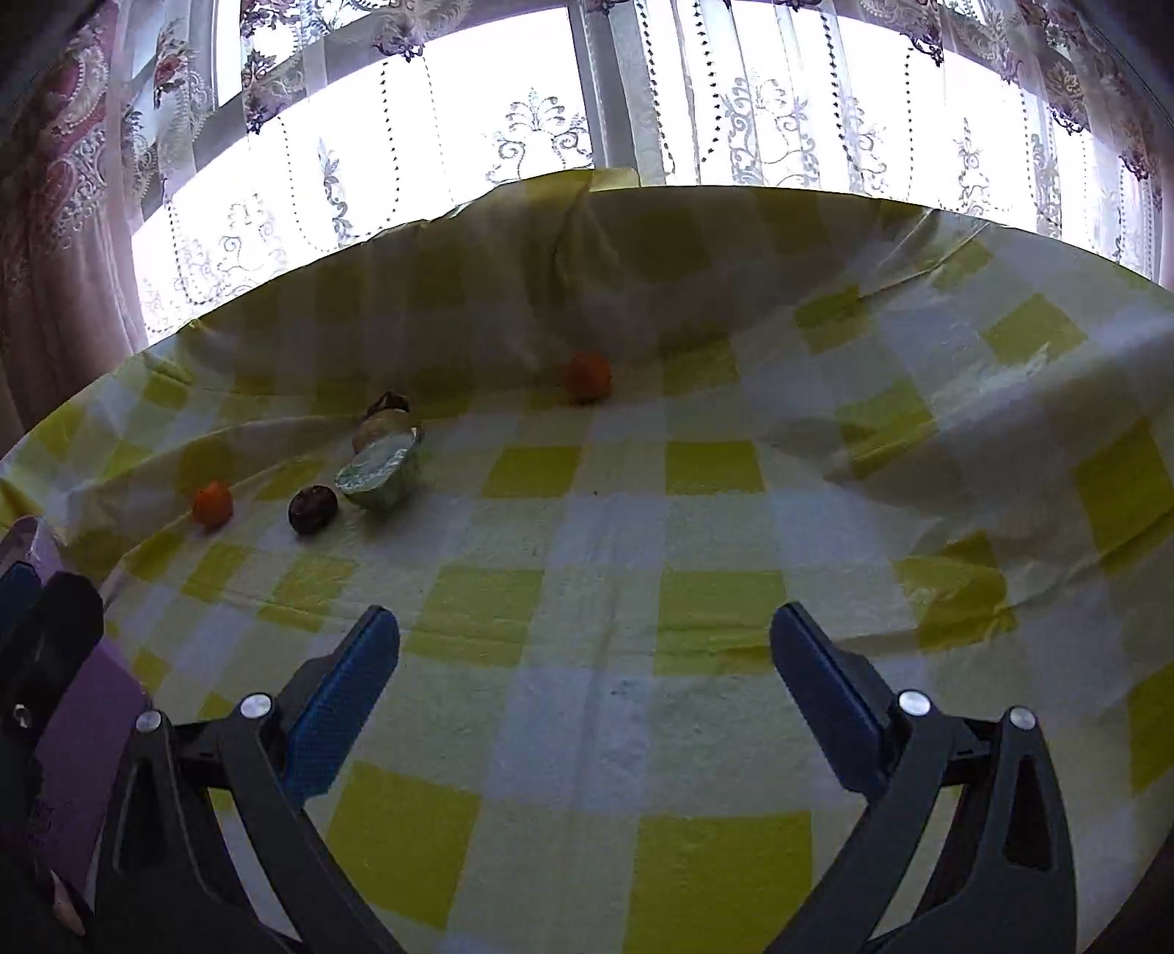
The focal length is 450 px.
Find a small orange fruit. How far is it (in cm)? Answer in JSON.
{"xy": [588, 372], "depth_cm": 34.1}
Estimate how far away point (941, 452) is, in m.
0.18
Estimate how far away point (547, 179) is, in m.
0.31
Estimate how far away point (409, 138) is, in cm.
33.2
